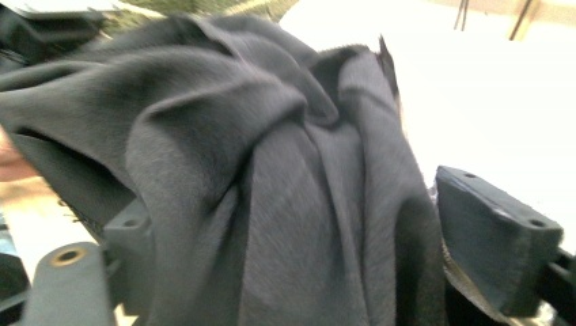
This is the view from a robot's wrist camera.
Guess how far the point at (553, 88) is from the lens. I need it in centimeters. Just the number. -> 32.1
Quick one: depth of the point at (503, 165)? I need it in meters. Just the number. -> 0.253
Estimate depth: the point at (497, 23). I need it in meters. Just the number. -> 1.263
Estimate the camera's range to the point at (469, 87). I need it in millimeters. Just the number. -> 339
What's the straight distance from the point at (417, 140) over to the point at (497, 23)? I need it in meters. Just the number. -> 1.379
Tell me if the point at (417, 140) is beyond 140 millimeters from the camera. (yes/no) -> Yes
